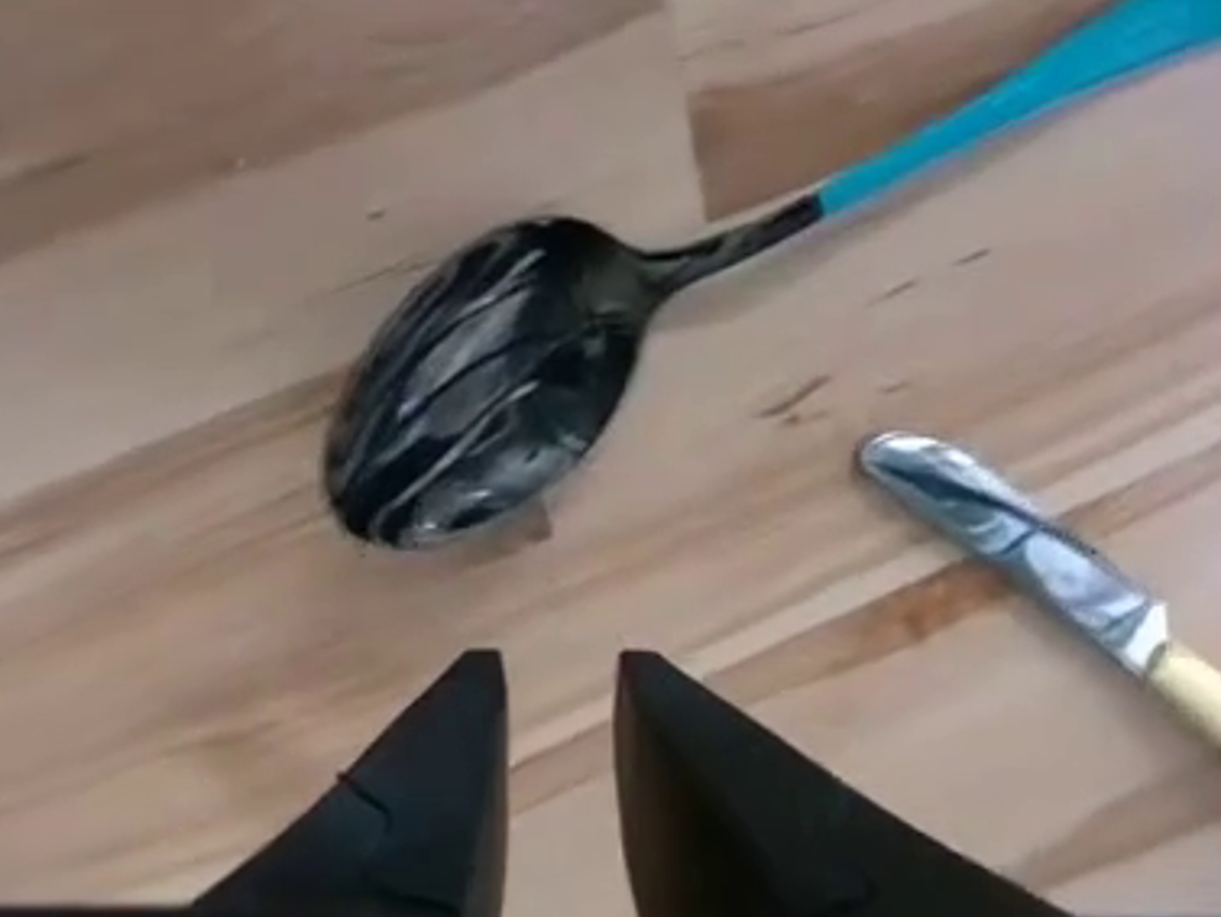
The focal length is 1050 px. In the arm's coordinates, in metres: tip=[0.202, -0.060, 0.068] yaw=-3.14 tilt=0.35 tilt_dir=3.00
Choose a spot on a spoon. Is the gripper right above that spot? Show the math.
Spoon: pixel (506, 403)
Spot straight below the gripper: (440, 546)
Gap right in the picture ≈ 0.011 m
Gap up in the picture ≈ 0.019 m
Picture right, in the arm's axes = (cos(yaw), sin(yaw)) = (cos(-3.14), sin(-3.14)) = (-1.000, -0.002)
Picture up, in the arm's axes = (-sin(yaw), cos(yaw)) = (0.002, -1.000)
Move = gap right × picture right + gap up × picture up = 0.011 × (-1.000, -0.002) + 0.019 × (0.002, -1.000) = (-0.011, -0.019) m
New position = tip + move = (0.202, -0.060) + (-0.011, -0.019) = (0.191, -0.079) m
Distance to move = √((-0.011)² + (-0.019)²) = 0.022 m
Lined up (within 0.02 m)? 0.022 ≥ 0.02, so no
